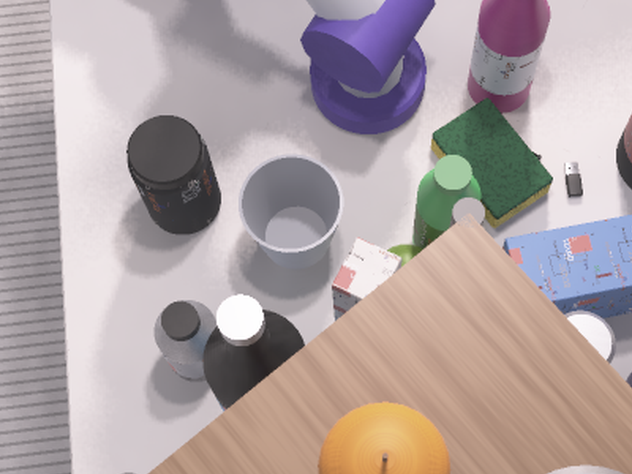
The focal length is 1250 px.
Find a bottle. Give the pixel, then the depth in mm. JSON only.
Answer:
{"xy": [511, 30], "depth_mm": 1031}

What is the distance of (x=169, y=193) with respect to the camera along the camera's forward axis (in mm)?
1043

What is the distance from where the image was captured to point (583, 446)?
23.20 inches

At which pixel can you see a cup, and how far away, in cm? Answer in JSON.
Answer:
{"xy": [291, 209], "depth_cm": 114.4}

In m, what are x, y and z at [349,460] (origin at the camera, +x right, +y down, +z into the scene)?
(0.015, 0.097, 0.540)

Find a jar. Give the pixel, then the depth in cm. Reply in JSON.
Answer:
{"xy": [174, 174], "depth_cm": 102.8}

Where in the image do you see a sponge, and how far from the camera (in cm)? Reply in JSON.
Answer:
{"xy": [495, 160], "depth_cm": 112.2}

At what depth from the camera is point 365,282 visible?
910 mm

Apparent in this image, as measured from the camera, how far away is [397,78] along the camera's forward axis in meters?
1.14

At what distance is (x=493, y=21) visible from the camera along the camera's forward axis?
103.5 cm

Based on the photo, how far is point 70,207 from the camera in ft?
3.79

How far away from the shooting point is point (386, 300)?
0.62m

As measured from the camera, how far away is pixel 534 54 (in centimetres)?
107.3

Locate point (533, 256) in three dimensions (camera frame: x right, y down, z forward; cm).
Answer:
(18.0, 1.6, 102.3)
